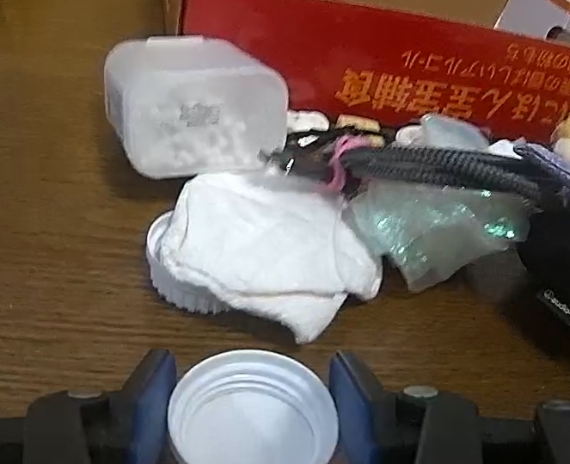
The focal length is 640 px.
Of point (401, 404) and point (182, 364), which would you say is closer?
point (401, 404)

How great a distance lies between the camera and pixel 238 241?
208 millimetres

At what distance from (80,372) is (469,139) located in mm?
159

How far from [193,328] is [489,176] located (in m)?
0.111

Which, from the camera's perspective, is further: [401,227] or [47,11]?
[47,11]

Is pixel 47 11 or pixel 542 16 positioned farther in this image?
pixel 542 16

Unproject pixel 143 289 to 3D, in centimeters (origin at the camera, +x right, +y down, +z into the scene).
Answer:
(-4.9, 2.0, 21.9)

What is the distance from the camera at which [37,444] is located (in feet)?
0.271

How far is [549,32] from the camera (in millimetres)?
500

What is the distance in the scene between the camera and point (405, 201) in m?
0.231

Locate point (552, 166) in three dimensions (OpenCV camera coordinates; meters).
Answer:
(0.089, -0.021, 0.199)

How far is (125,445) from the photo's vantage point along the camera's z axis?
0.097 meters

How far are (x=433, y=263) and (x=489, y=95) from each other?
0.541ft

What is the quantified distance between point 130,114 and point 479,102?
0.698 ft

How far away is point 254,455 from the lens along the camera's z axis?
127 mm

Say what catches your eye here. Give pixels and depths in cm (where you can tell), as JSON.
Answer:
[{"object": "white bottle cap", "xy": [252, 437], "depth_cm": 13.0}, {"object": "clear plastic container", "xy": [196, 119]}]

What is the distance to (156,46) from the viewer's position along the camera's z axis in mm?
279

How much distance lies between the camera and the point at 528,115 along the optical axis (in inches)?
14.50
